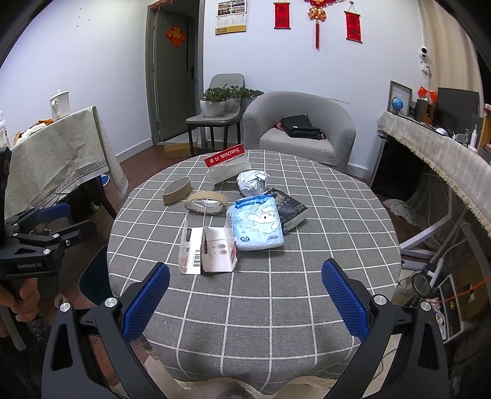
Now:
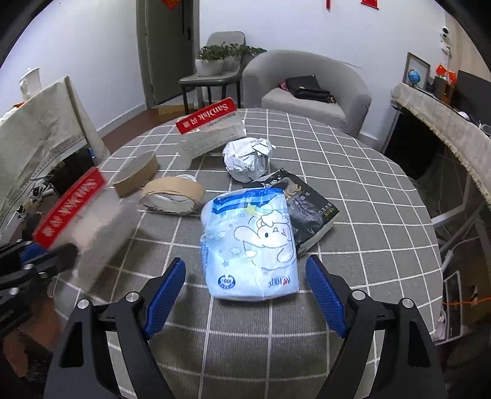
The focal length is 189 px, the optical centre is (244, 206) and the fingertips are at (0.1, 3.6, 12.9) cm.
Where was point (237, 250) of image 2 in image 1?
[249, 225]
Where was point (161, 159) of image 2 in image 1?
[192, 184]
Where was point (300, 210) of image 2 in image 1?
[284, 208]
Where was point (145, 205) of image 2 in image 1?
[188, 208]
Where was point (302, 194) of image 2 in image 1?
[285, 199]
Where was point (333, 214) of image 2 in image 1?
[303, 209]
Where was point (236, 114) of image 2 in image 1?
[244, 155]
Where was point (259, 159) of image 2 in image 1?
[259, 182]
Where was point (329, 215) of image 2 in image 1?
[300, 209]
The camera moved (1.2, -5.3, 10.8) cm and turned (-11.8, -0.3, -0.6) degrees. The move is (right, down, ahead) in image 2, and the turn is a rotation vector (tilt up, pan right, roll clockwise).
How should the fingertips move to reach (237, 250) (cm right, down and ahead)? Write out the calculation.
Same point in image 1: (249, 225)
Lens distortion: small
With the camera's turn undone = (249, 225) rotated by (11.8, 0.3, 0.6) degrees = (250, 186)
Parallax in y = 186 - 250 = -64 px
Pixels from centre = 186 - 206 = -20 px
Depth = (focal length * move down - pixels from centre * move ahead) / parallax = (189 * (-5.3) - (-20) * 10.8) / (-64) = (-1001.7 - (-216)) / (-64) = -785.7 / (-64) = 12.3 cm
Right of the camera = (x - centre x) * depth / focal length = (237 - 244) * 12.3 / 189 = -0.5 cm
Down from the camera = (y - centre y) * depth / focal length = (250 - 206) * 12.3 / 189 = 2.9 cm
Offset = (right, down, depth) - fingertips = (-0.5, 2.9, 12.3) - (0.1, 3.6, 12.9) = (-0.6, -0.7, -0.6) cm
If I closed now, would that point be between the fingertips? yes
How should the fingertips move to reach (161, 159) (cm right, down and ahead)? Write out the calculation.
Same point in image 1: (192, 184)
Lens distortion: too large to triangulate
Estimated depth ~ 22.8 cm
Right of the camera ~ -11.1 cm
Down from the camera ~ -6.3 cm
Offset = (right, down, depth) - fingertips = (-11.1, -6.3, 22.8) - (0.1, 3.6, 12.9) = (-11.2, -9.9, 9.9) cm
If I closed now, would that point be between the fingertips? no
